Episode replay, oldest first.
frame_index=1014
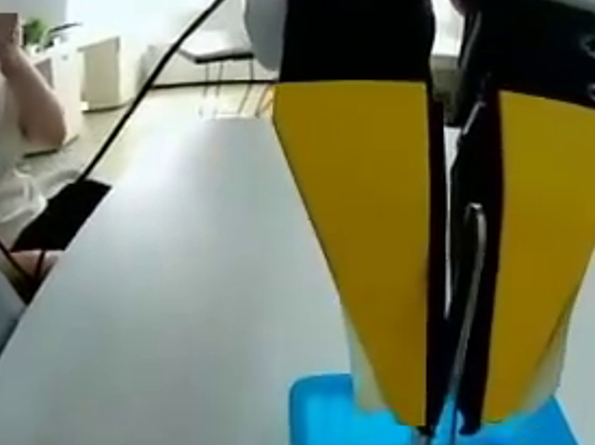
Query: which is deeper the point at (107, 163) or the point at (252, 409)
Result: the point at (107, 163)
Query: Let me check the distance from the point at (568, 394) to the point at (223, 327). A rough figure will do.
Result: 23 centimetres
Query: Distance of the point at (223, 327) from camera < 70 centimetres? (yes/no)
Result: yes
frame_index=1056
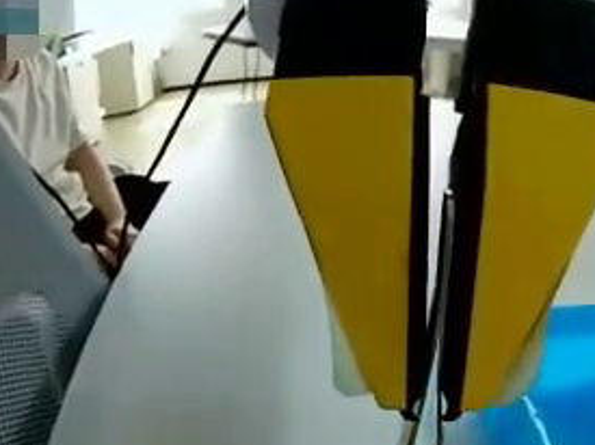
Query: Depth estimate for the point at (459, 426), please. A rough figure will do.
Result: 18 centimetres
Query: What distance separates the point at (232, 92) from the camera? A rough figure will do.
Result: 408 centimetres
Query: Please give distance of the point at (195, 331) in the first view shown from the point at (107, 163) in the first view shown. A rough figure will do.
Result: 260 centimetres
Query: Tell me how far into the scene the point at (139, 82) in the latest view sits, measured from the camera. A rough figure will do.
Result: 379 centimetres
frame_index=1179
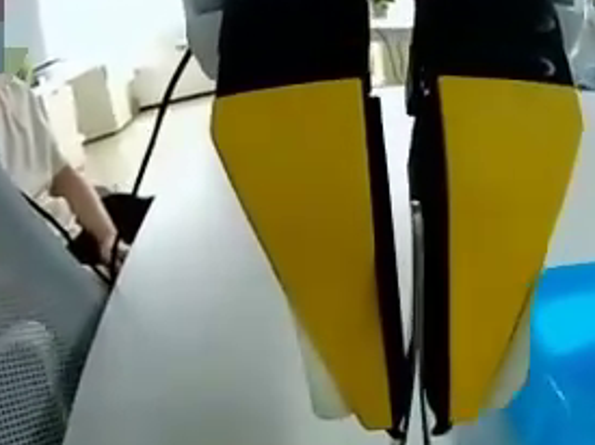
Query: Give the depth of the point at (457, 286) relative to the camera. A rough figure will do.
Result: 5 centimetres
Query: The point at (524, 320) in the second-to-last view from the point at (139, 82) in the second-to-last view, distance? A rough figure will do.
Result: 421 centimetres
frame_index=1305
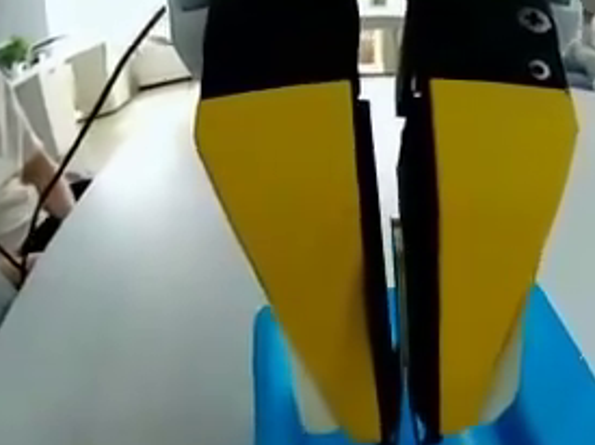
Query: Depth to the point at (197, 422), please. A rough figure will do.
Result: 20 centimetres
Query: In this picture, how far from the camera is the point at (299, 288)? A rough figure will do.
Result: 6 centimetres
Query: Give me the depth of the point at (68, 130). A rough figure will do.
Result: 311 centimetres
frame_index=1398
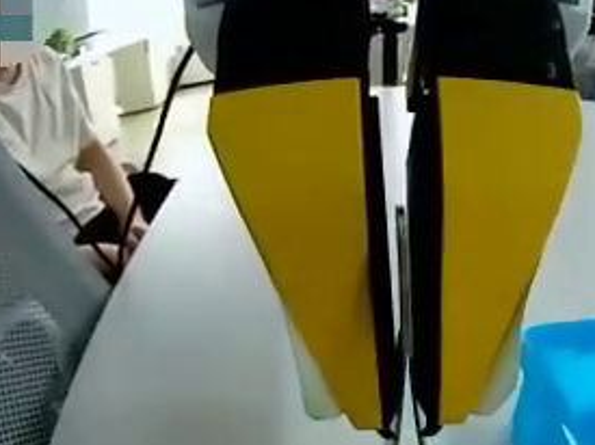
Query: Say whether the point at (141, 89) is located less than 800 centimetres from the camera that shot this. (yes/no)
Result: yes
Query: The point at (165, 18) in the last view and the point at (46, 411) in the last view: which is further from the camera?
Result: the point at (165, 18) in the last view
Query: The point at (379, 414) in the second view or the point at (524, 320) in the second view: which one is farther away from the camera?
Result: the point at (379, 414) in the second view
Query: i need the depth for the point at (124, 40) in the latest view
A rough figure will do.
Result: 368 centimetres
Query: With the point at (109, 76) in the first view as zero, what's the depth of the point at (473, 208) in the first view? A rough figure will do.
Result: -357 centimetres
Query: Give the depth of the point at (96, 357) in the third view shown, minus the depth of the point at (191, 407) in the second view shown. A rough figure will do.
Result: 4 centimetres
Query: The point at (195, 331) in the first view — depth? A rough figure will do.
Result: 29 centimetres
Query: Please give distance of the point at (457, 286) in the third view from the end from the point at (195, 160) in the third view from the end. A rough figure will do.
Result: 51 centimetres
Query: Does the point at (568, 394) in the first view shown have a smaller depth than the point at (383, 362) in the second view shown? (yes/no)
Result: no
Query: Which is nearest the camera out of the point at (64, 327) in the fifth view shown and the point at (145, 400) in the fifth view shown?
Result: the point at (145, 400) in the fifth view shown
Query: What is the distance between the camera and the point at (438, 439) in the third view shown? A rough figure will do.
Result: 17 centimetres
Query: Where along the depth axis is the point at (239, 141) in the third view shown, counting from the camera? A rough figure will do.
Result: 6 centimetres
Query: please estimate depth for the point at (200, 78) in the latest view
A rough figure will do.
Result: 435 centimetres
